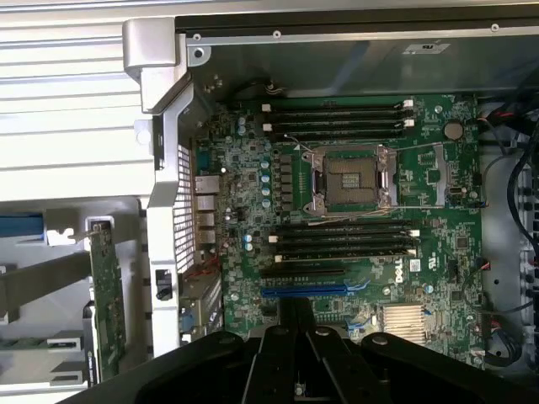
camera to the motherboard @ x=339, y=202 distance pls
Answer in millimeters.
353 millimeters
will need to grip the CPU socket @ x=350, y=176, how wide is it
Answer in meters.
0.08 meters
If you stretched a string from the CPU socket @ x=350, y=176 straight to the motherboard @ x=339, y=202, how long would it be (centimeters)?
3 centimeters
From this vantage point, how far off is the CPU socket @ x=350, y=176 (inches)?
14 inches
